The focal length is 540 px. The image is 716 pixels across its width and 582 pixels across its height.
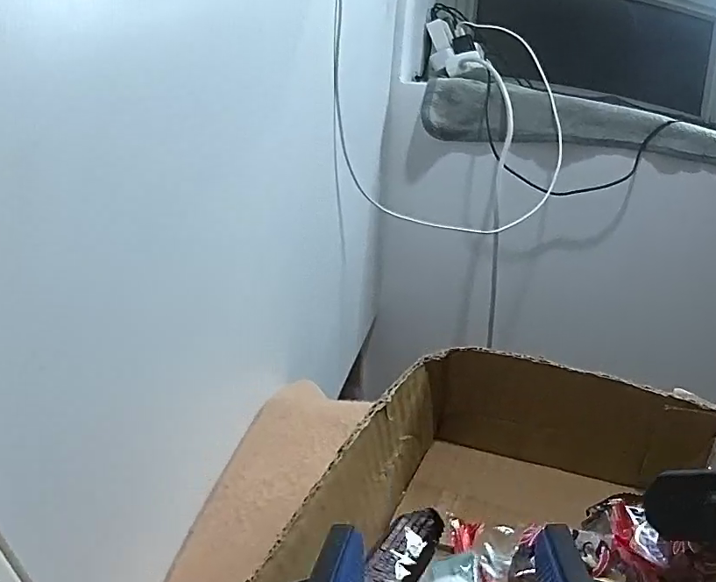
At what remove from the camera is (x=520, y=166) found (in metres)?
0.64

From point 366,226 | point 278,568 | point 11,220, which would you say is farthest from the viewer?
point 366,226

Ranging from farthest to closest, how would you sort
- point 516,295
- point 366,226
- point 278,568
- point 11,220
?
point 516,295
point 366,226
point 278,568
point 11,220

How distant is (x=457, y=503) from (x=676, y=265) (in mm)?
556

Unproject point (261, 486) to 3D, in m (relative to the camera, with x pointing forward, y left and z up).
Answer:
(0.280, 0.056, -0.105)

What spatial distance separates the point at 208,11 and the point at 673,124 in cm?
57.7

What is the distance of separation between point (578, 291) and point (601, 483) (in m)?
0.47

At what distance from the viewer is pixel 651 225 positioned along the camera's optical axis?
2.049ft

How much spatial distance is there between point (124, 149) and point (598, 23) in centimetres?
138.0

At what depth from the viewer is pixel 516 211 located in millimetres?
666

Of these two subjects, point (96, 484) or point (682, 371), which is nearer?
point (96, 484)

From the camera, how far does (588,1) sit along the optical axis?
1170mm

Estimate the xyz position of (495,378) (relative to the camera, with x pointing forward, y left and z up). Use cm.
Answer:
(27.4, -7.2, -4.5)

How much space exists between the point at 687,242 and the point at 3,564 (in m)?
0.75

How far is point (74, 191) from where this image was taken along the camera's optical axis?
16.2 centimetres

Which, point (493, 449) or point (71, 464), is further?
point (493, 449)

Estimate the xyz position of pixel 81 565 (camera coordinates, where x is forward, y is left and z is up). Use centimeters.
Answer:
(16.2, 10.7, -9.3)

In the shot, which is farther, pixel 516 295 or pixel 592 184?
pixel 516 295

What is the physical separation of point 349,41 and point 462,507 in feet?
1.28

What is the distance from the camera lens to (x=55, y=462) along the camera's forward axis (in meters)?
0.16

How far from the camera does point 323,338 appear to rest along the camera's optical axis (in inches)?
19.45

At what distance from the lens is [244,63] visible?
0.885 feet

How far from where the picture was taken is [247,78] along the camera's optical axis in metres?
0.28
